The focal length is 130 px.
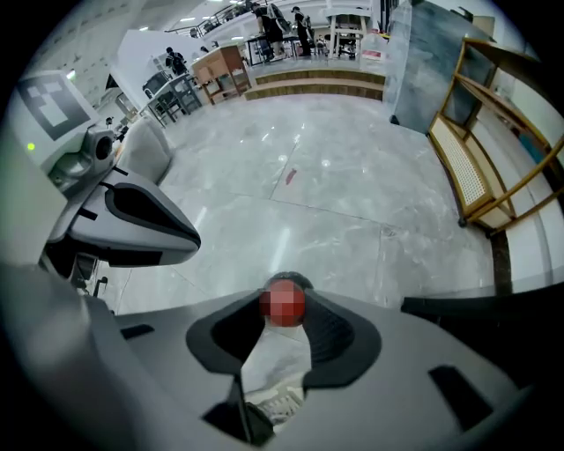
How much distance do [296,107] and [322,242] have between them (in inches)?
43.50

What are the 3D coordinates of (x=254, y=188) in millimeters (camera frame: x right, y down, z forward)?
(-124, -159, 545)

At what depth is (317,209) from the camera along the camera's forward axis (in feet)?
1.462

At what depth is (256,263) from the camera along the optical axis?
0.408 m

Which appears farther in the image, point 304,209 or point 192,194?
point 192,194

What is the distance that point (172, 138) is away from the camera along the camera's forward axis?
136.2cm

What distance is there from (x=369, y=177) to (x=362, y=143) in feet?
0.830

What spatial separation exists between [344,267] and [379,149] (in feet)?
1.975

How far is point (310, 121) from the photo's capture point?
71.7 centimetres

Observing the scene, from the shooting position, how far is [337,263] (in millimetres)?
362

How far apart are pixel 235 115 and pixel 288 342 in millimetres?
1656

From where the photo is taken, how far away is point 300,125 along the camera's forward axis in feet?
2.339

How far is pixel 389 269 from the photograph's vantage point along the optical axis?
1.052ft

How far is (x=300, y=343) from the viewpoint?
0.957 ft

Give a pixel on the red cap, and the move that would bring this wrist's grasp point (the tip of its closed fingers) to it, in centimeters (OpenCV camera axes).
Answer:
[285, 303], offset (0.8, 0.8, -1.1)

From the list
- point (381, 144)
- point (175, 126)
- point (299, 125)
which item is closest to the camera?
point (381, 144)

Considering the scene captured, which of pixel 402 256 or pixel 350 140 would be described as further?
pixel 350 140

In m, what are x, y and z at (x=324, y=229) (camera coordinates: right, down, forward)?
(0.130, 0.012, 0.412)
